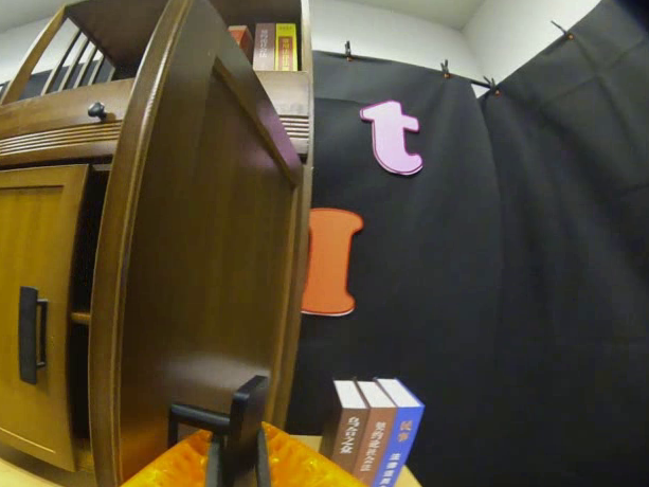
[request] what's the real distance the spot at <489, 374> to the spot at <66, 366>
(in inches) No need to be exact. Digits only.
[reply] 42
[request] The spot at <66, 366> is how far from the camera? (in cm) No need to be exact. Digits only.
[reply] 33
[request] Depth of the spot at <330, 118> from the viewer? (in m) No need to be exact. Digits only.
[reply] 1.02
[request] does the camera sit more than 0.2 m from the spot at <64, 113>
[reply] yes
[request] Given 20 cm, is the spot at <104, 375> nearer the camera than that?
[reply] yes
